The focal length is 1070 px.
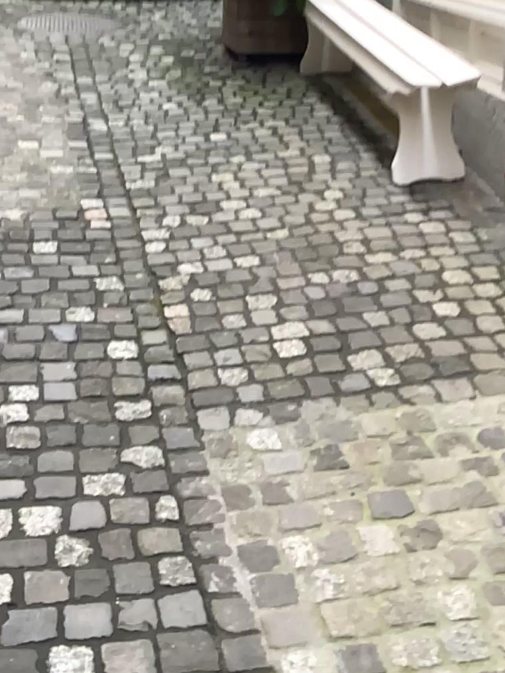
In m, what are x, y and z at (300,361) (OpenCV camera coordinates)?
(0.14, 0.07, 3.06)

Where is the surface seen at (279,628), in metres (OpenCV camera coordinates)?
(0.05, 0.57, 2.17)

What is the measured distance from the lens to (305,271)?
355 cm

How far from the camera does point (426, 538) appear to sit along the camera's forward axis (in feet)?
7.81

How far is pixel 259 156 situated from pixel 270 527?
2451 mm

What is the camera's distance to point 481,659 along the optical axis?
2.09 m

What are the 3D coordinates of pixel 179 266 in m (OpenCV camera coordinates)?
(-0.25, -0.24, 3.60)

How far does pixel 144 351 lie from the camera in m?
3.10

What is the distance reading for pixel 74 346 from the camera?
10.2 ft

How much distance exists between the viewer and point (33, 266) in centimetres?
355

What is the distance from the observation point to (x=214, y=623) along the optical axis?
7.16 ft

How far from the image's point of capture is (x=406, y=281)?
3.46 meters

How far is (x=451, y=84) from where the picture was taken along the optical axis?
4.29 metres
